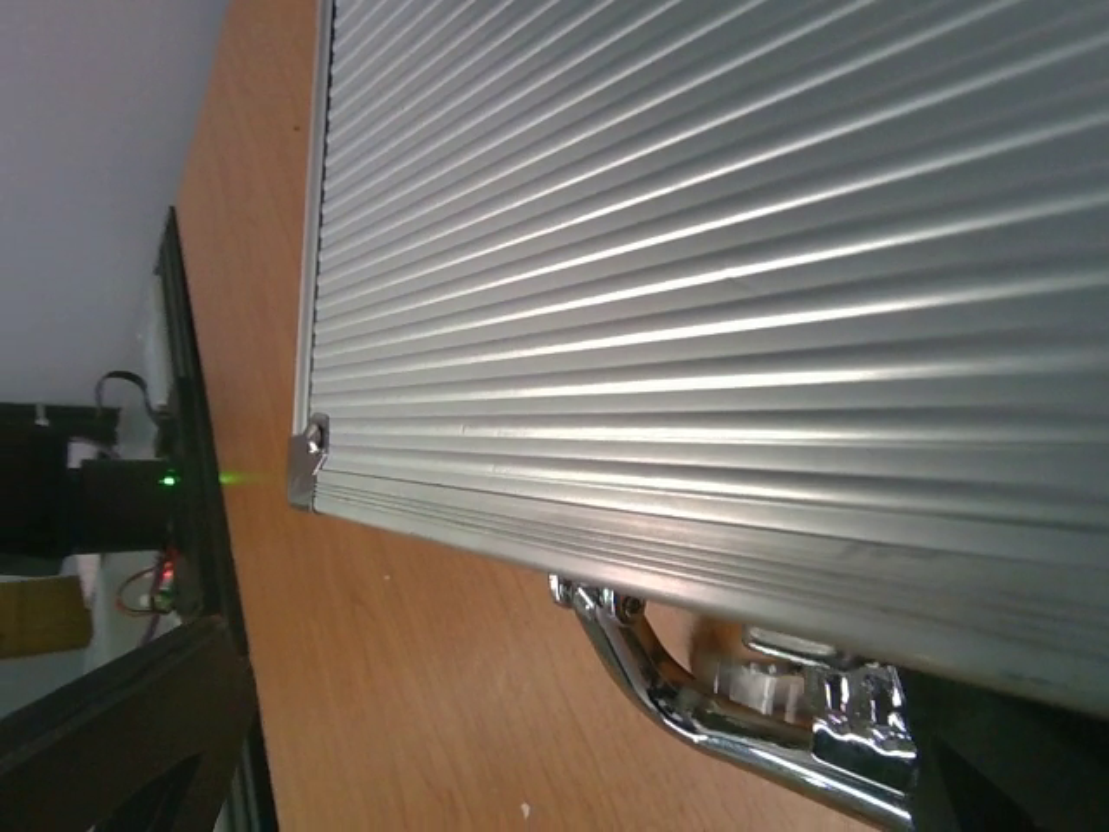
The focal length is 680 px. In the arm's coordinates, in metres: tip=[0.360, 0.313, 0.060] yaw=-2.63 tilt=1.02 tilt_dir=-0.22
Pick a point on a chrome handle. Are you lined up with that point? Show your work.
Chrome handle: at (768, 746)
Going straight down, the gripper lands at: (743, 628)
Offset right in the picture ≈ 0.004 m
Offset up in the picture ≈ -0.020 m
Picture right, in the arm's axes = (cos(yaw), sin(yaw)) = (cos(-2.63), sin(-2.63)) = (-0.872, -0.490)
Picture up, in the arm's axes = (-sin(yaw), cos(yaw)) = (0.490, -0.872)
Move = offset right × picture right + offset up × picture up = 0.004 × (-0.872, -0.490) + (-0.020) × (0.490, -0.872) = (-0.013, 0.015) m
Target = tip + move = (0.360, 0.313) + (-0.013, 0.015) = (0.347, 0.328) m
Length of the move = √((-0.013)² + 0.015²) = 0.01985 m
Lined up (within 0.02 m)? 0.01985 < 0.02, so yes
